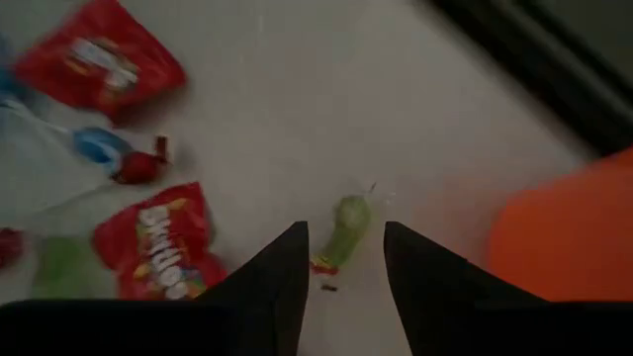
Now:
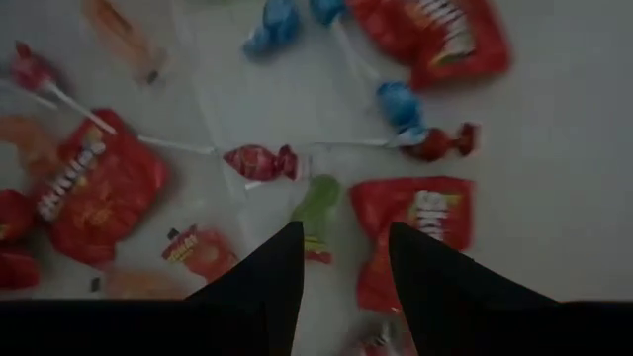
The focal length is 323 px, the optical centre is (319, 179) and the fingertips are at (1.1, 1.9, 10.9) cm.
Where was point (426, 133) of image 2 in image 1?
[120, 160]
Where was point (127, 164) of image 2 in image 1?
out of view
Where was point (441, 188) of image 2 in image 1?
[165, 200]
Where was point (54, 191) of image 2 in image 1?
out of view
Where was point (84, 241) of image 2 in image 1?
out of view
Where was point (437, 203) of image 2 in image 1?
[160, 214]
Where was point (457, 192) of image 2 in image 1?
[180, 197]
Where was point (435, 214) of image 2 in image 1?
[161, 224]
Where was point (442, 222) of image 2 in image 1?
[170, 229]
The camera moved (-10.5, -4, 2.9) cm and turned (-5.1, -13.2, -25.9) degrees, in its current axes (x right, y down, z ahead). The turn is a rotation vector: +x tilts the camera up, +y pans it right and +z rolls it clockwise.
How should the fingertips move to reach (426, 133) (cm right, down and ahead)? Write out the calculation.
In image 1: (120, 160)
Lens distortion: small
Without the rotation = (120, 160) rotated by (5.1, 13.2, 25.9) degrees = (238, 72)
Shift in x = 238 - 426 = -188 px
Pixels from centre = 238 - 319 = -81 px
Depth = (focal length * move right - pixels from centre * move ahead) / shift = (323 * (-10.5) - (-81) * 2.9) / (-188) = (-3391.5 - (-234.9)) / (-188) = -3156.6 / (-188) = 16.8 cm
Right of the camera = (x - centre x) * depth / focal length = (426 - 319) * 16.8 / 323 = 5.6 cm
Down from the camera = (y - centre y) * depth / focal length = (133 - 179) * 16.8 / 323 = -2.4 cm
From the fingertips = (right, down, depth) - fingertips = (5.6, -2.4, 16.8) - (1.1, 1.9, 10.9) = (4.5, -4.3, 5.9) cm
Would closing now pinch that exact spot? no
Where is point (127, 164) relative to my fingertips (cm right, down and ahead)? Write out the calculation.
In image 1: out of view, so can't triangulate
Depth by eye: about 18.3 cm
Right of the camera = (x - centre x) * depth / focal length = (127 - 319) * 18.3 / 323 = -10.9 cm
Down from the camera = (y - centre y) * depth / focal length = (164 - 179) * 18.3 / 323 = -0.8 cm
From the fingertips = (right, down, depth) - fingertips = (-10.9, -0.8, 18.3) - (1.1, 1.9, 10.9) = (-12.0, -2.7, 7.4) cm
Would closing now pinch that exact spot? no
